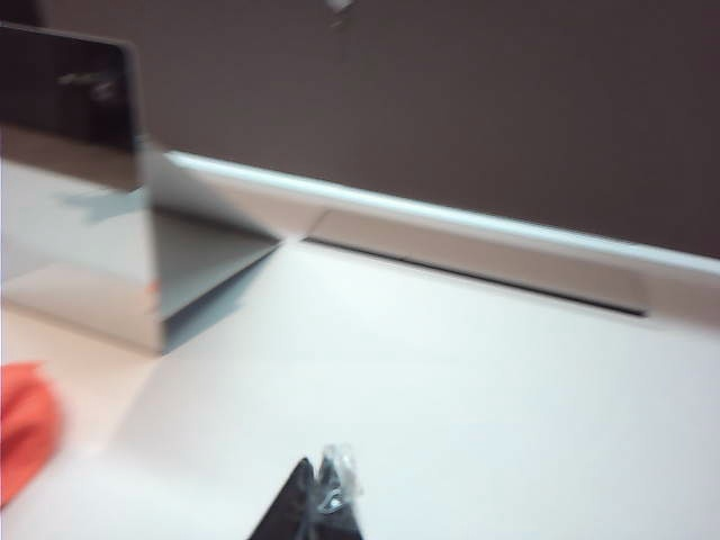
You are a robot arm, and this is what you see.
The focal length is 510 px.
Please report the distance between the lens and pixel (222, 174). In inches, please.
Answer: 28.7
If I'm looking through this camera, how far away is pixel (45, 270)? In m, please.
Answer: 0.407
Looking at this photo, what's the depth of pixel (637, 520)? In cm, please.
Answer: 32.1
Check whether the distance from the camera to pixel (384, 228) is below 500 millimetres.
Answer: no
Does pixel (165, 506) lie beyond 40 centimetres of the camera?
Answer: no
